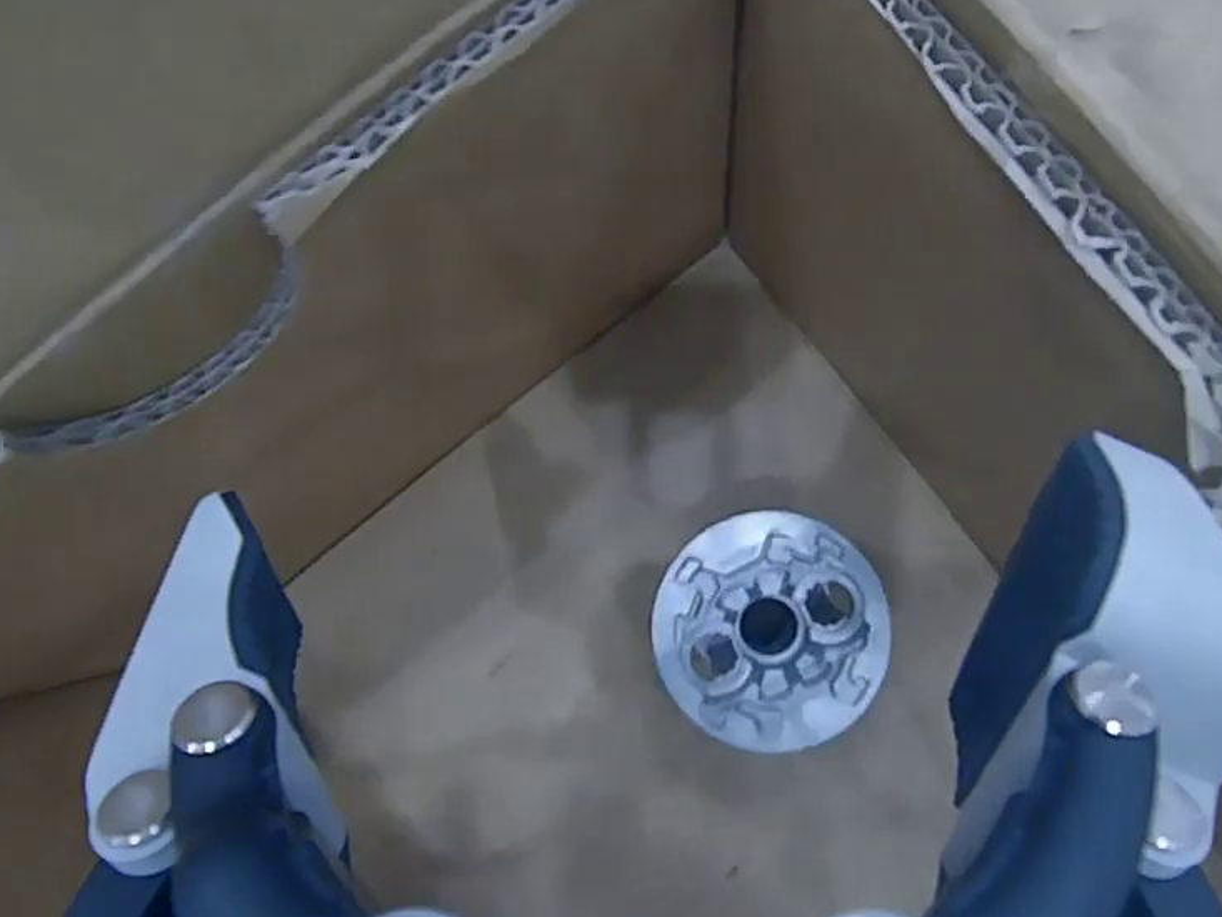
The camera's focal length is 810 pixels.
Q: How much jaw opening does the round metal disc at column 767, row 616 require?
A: Approximately 58 mm.
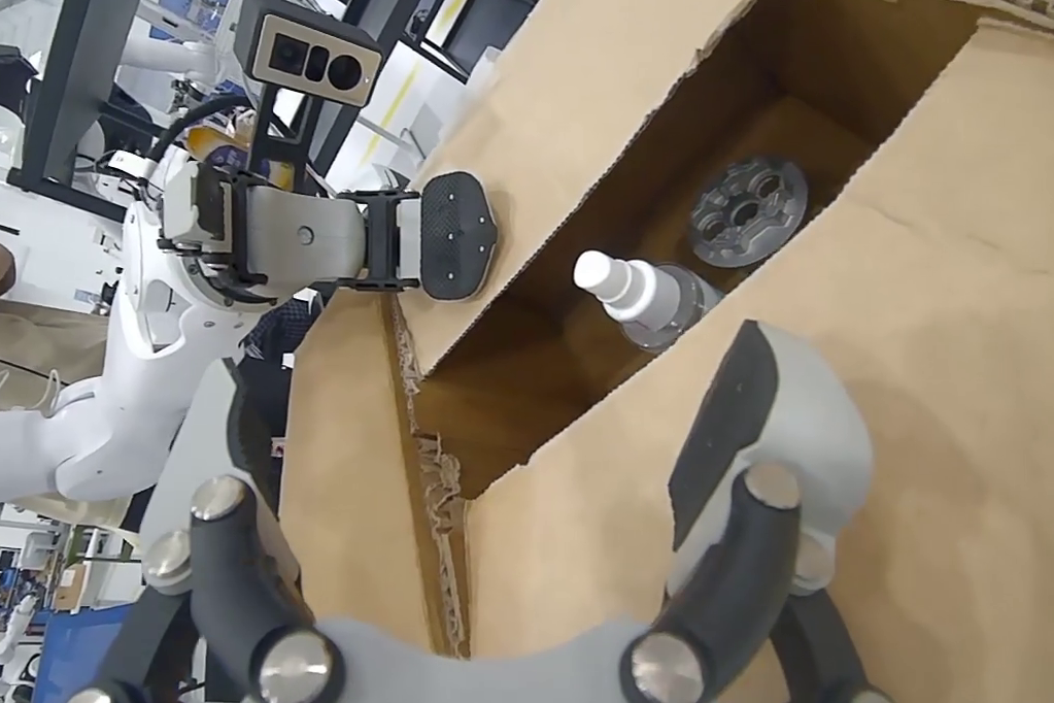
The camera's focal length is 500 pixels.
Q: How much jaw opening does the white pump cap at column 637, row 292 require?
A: Approximately 25 mm.
